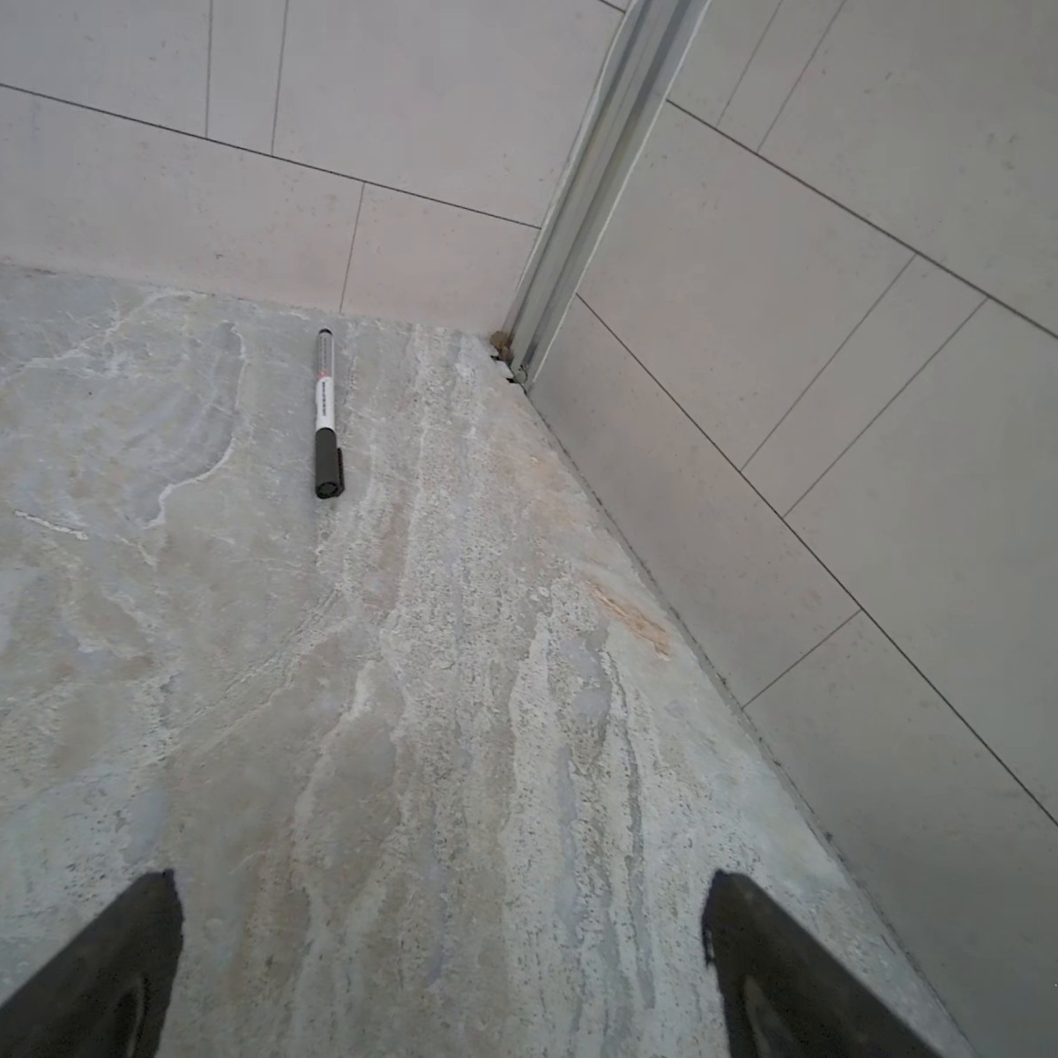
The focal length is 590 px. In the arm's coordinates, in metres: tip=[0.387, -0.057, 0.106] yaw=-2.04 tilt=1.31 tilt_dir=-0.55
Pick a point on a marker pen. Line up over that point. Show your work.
Marker pen: pixel (330, 460)
Where the gripper would land: (351, 1023)
Gap right in the image ~ -0.040 m
Gap up in the image ~ 0.204 m
Image right, in the arm's axes = (cos(yaw), sin(yaw)) = (cos(-2.04), sin(-2.04)) = (-0.452, -0.892)
Image up, in the arm's axes = (-sin(yaw), cos(yaw)) = (0.892, -0.452)
Move = gap right * image right + gap up * image up = -0.040 * (-0.452, -0.892) + 0.204 * (0.892, -0.452) = (0.200, -0.057) m
Target = tip + move = (0.387, -0.057) + (0.200, -0.057) = (0.587, -0.114) m
Length of the move = sqrt(0.200**2 + (-0.057)**2) = 0.208 m
Lined up before the move (within 0.02 m)? 0.208 >= 0.02, so no
